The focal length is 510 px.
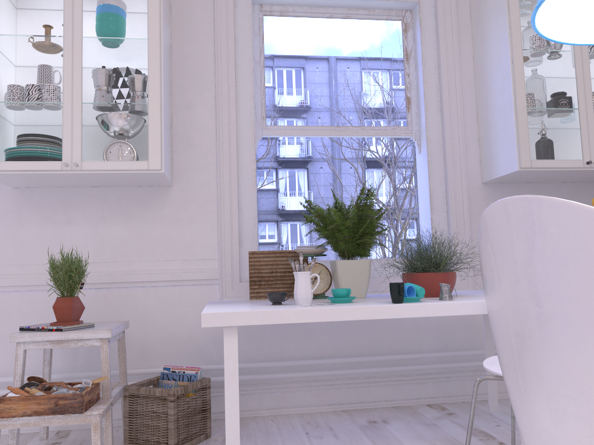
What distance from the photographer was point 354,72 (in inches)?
125

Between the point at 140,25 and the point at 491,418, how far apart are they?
2.56m

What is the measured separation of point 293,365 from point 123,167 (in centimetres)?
133

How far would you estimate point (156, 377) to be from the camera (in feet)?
8.01

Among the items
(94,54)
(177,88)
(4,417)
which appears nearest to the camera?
(4,417)

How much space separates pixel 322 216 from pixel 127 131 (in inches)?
39.5

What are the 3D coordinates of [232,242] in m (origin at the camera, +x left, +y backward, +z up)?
(0.35, -2.83, -0.11)

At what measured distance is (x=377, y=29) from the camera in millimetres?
3220

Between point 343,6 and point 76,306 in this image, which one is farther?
point 343,6

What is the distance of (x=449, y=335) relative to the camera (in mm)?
2942

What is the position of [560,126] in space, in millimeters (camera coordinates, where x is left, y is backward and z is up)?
(-1397, -2725, 509)

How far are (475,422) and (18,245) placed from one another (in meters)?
2.46

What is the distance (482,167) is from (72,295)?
2.32 metres

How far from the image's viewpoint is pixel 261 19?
123 inches

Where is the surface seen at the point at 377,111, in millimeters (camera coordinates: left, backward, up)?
(-495, -3166, 684)

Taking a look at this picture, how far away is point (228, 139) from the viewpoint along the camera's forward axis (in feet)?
9.42

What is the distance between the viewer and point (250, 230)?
9.45 feet

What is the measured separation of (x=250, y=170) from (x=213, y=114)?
372 millimetres

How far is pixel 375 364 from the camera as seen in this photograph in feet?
9.41

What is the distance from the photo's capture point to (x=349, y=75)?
10.4 ft

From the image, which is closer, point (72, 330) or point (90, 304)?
point (72, 330)

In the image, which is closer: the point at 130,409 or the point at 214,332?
the point at 130,409

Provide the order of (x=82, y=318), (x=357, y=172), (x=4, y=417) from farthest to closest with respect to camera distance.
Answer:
(x=357, y=172), (x=82, y=318), (x=4, y=417)
